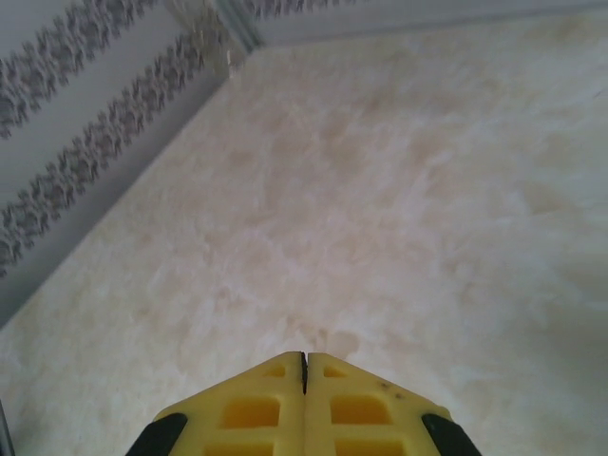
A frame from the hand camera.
Find out if the point at x=298, y=166 is farther than 0.7 metres from the camera nope
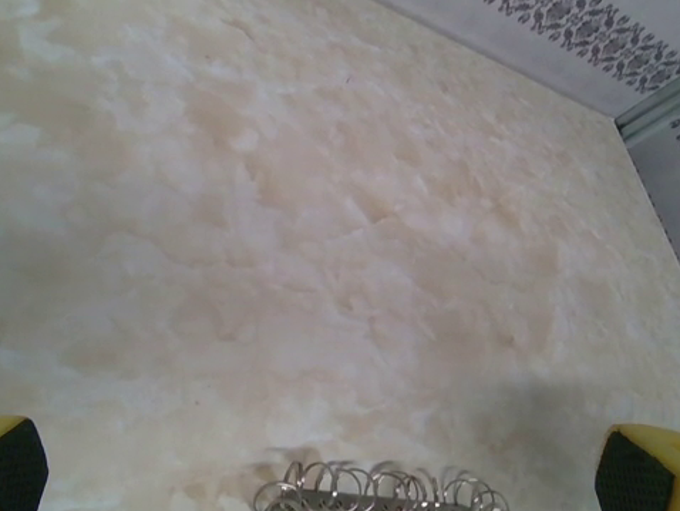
Find out if the point at x=364, y=118 is farther than 0.3 metres from the camera yep
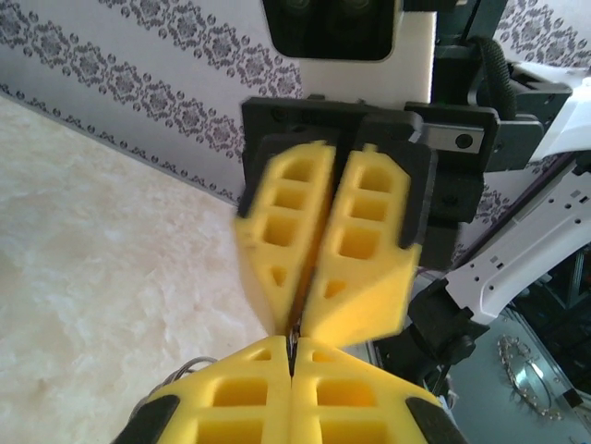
Find out if the point at x=238, y=311 is farther than 0.62 metres from the camera nope
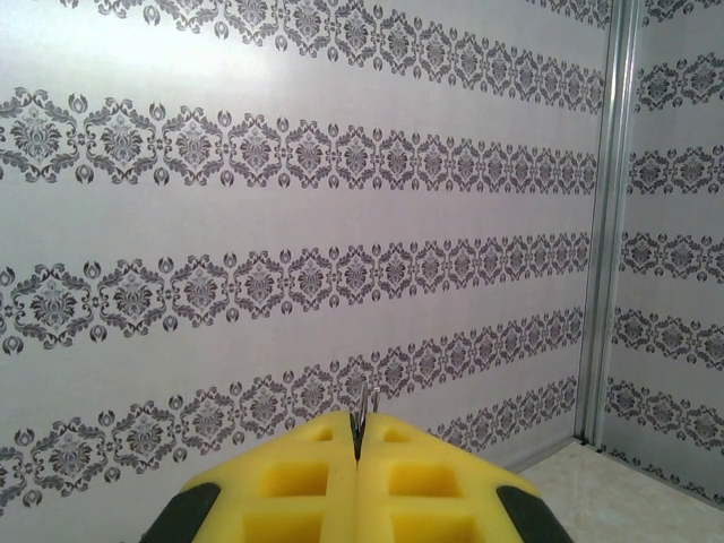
Find out if the point at x=100, y=147 is farther than 0.2 metres from the camera yep
